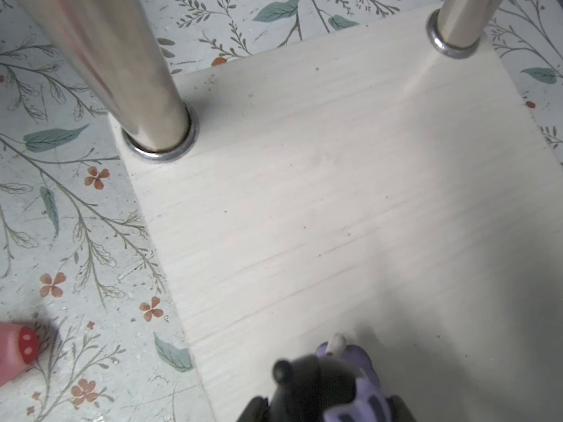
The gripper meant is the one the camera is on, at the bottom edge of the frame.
In this image, the depth of the metal leg at <81, 2> is roughly 73 mm.
The metal leg at <81, 2> lies to the gripper's left.
